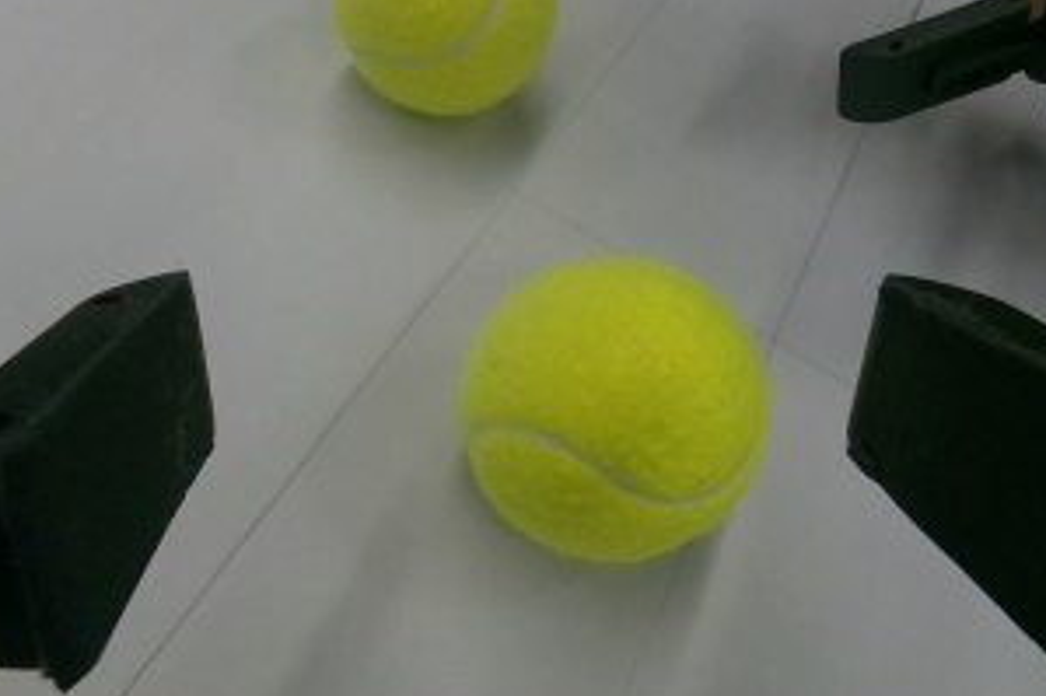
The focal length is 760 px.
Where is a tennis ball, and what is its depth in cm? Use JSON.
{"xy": [613, 379], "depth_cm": 13.8}
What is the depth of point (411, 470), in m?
0.188
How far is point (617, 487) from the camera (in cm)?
14.0
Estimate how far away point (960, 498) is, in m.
0.082
